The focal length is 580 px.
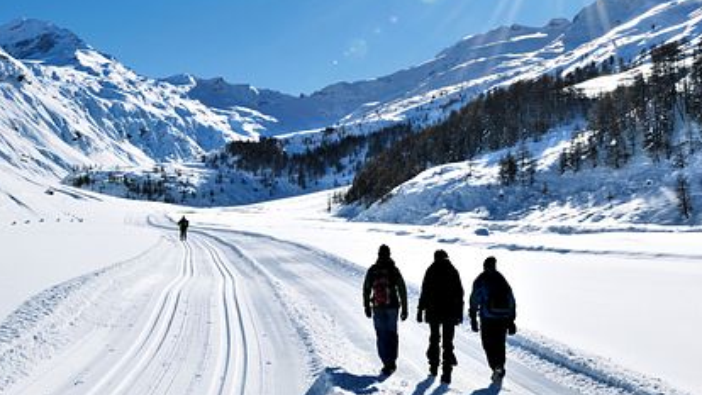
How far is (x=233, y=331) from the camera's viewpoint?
12188 mm

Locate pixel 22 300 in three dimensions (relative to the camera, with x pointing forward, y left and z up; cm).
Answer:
(1299, 777, -246)

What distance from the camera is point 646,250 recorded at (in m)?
30.8

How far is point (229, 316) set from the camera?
13.9m

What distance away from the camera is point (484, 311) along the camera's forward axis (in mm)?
9788

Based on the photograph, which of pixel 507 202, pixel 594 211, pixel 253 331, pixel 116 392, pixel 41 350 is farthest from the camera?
pixel 507 202

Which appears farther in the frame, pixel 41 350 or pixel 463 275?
pixel 463 275

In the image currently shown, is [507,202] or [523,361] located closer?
[523,361]

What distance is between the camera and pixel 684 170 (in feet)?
201

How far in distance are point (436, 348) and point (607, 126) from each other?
7935 centimetres

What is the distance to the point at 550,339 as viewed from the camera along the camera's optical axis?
1204 cm

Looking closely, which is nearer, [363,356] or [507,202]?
[363,356]

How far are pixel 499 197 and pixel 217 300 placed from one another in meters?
60.0

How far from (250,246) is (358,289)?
18580 mm

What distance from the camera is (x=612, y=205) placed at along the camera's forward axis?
197 ft

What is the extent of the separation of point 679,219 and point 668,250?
24644mm

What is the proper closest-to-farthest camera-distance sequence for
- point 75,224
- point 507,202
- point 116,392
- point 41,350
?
point 116,392, point 41,350, point 75,224, point 507,202

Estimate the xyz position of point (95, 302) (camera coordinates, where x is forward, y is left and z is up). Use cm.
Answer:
(1394, 640, -263)

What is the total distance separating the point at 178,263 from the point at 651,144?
64.3 m

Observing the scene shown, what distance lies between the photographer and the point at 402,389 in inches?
357

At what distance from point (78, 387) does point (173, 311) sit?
618 cm

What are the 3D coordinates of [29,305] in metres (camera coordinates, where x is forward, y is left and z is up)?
(12.35, 7.22, -2.45)

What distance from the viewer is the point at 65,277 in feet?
55.6
